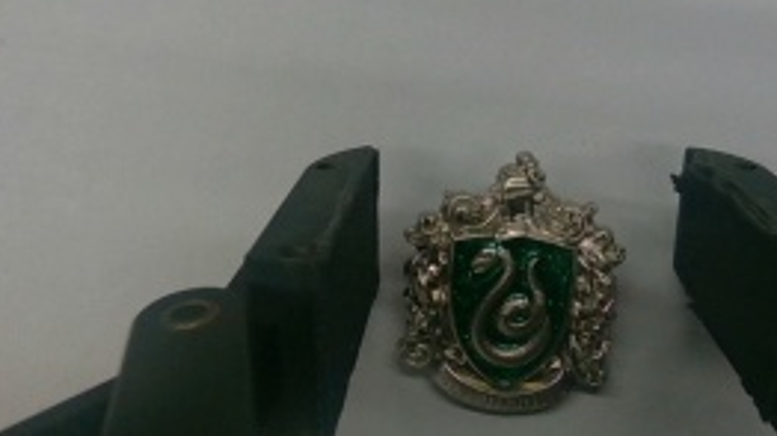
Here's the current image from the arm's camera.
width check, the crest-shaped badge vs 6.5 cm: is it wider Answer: No.
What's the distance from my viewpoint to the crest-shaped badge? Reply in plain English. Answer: About 8.5 cm.
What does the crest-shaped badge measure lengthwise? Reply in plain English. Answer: About 3.8 cm, I think.
